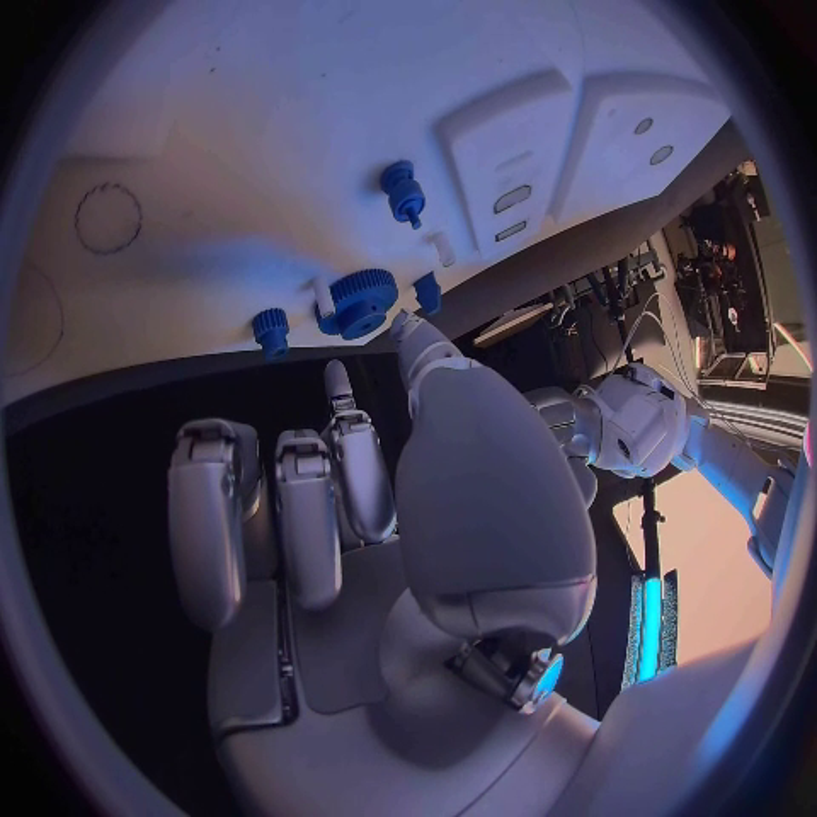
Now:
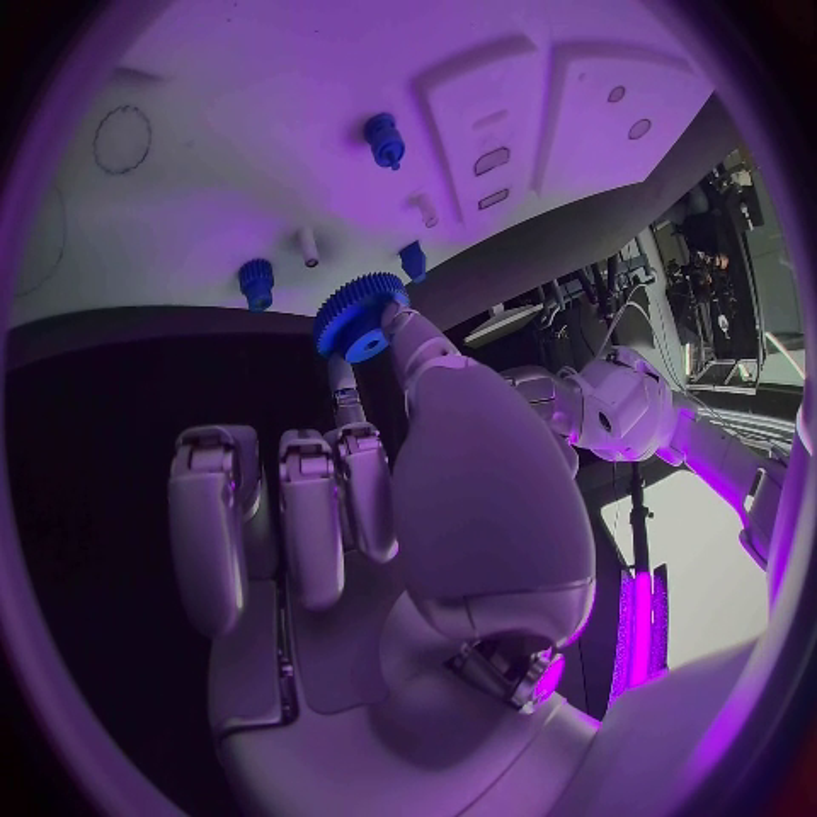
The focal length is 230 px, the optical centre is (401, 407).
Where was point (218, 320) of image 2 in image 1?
[232, 361]
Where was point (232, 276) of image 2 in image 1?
[244, 326]
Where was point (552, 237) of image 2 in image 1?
[565, 251]
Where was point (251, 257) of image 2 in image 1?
[264, 308]
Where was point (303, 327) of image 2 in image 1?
[315, 354]
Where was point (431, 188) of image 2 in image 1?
[448, 225]
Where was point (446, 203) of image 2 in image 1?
[463, 237]
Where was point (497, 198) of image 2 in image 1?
[515, 229]
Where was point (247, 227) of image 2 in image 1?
[259, 283]
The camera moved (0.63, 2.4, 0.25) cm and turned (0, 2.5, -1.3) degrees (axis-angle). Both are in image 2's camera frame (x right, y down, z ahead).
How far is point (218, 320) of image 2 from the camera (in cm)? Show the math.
Same point in image 1: (232, 361)
Lens distortion: too large to triangulate
Depth ≈ 15.1 cm
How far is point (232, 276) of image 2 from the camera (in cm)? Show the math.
Same point in image 1: (244, 326)
Lens distortion: too large to triangulate
Depth ≈ 11.3 cm
